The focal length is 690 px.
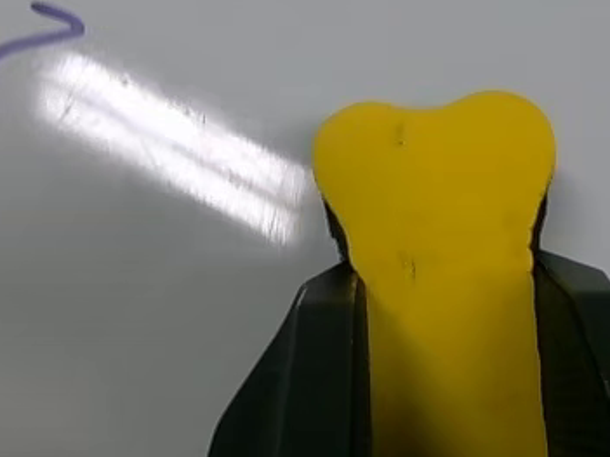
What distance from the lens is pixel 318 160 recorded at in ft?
0.338

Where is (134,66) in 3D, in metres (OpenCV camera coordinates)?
(-0.031, -0.030, 0.130)

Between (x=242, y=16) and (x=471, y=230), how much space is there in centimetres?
6.2

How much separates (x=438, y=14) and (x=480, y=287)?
56mm

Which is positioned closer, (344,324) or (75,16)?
(344,324)

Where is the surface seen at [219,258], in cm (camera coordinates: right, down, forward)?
(-1.4, 0.5, 12.1)

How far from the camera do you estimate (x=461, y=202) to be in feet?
0.324

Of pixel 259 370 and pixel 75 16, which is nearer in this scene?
pixel 259 370

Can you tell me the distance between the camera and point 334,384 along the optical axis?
0.069 meters

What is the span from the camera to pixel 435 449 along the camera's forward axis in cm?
8.9

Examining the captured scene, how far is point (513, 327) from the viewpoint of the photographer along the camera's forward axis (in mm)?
93

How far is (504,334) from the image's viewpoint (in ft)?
0.304

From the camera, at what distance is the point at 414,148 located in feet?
0.335

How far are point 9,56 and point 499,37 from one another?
0.300 ft

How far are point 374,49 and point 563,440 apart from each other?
0.076 meters

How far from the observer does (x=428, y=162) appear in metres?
0.101

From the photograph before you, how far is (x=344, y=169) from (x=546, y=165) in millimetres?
31

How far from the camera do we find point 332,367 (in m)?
0.072

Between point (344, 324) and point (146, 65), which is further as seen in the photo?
point (146, 65)

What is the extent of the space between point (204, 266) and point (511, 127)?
0.057m

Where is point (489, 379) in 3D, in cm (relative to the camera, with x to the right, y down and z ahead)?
(2.5, 2.0, 9.1)
